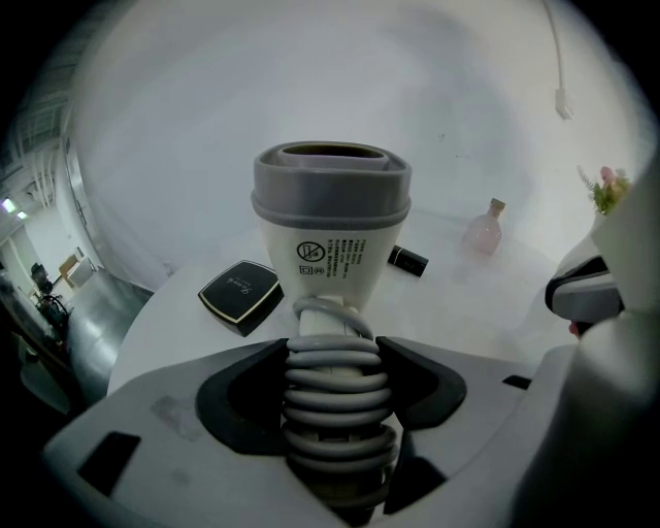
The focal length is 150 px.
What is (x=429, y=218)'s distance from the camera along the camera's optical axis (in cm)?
35.4

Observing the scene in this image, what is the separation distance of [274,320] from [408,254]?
16.0 centimetres

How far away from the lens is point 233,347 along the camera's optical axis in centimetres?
9.7

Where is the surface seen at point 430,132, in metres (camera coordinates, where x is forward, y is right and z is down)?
(0.273, 0.237, -0.317)

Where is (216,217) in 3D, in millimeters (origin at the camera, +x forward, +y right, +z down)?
(455, -404, -159)

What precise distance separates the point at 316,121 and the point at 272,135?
4.49 inches

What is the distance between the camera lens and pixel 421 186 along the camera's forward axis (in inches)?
13.90

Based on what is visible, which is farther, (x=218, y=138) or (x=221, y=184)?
(x=221, y=184)

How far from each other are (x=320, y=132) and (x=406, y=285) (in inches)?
15.05

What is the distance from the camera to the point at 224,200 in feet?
1.378

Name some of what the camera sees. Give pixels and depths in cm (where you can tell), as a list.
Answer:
- black compact (239, 296): 11.5 cm
- dryer (330, 222)
- pink bottle (484, 232)
- black tube (409, 261): 17.4 cm
- grey cord (337, 403)

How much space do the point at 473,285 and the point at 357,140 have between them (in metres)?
0.375

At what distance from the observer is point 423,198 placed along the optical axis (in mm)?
370

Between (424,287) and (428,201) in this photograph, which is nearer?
(424,287)

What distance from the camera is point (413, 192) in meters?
0.365

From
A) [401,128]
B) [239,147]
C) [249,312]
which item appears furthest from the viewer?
[239,147]

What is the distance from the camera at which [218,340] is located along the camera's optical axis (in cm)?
9.9

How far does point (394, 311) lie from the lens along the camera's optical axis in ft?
0.437
